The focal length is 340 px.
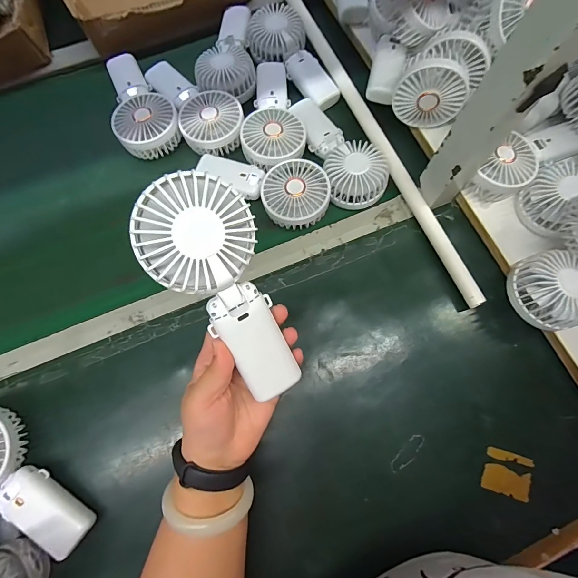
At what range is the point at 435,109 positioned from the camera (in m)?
0.430

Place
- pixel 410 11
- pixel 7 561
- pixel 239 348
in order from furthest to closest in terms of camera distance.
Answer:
pixel 410 11 → pixel 7 561 → pixel 239 348

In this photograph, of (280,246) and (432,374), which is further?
(280,246)

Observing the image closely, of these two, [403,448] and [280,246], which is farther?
[280,246]

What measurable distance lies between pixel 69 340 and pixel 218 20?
528 millimetres

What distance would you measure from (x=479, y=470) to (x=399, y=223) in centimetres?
30.6

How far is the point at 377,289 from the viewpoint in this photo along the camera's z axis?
0.425 metres

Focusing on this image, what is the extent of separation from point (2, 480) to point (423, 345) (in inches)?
18.47

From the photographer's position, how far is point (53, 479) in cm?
35.0

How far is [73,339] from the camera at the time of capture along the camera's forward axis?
0.405 metres

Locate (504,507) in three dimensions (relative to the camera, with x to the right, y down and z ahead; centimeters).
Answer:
(23.3, 23.7, 36.7)

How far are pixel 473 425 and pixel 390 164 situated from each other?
342mm

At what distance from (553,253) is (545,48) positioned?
224 millimetres

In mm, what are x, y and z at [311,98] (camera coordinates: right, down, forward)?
(33, -284, 505)

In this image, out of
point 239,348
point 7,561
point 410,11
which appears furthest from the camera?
point 410,11

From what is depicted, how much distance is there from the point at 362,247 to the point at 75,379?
1.247 feet

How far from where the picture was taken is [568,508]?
1.205 ft

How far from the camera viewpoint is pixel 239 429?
280mm

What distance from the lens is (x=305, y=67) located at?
50.7 centimetres

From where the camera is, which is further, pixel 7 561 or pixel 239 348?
pixel 7 561

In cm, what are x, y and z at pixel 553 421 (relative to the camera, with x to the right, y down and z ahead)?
(30.8, 15.5, 39.7)

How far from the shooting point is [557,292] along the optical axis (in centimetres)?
36.3

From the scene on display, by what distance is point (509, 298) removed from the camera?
1.292 ft
